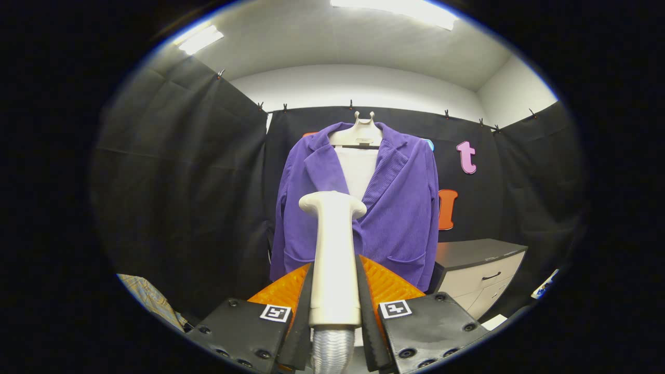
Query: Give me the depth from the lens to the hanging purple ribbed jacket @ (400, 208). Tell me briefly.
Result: Approximately 39.3 cm.
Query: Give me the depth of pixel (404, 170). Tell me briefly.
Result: Approximately 40.9 cm.
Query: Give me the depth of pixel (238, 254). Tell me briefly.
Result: Approximately 87.4 cm.
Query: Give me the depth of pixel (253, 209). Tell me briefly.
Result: Approximately 108.1 cm.
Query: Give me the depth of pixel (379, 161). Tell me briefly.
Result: Approximately 42.1 cm.
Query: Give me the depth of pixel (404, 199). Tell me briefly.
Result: Approximately 39.7 cm.
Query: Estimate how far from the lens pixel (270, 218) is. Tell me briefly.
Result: I'd estimate 119.6 cm.
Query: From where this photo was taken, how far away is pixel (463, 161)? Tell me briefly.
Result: Depth: 102.6 cm.
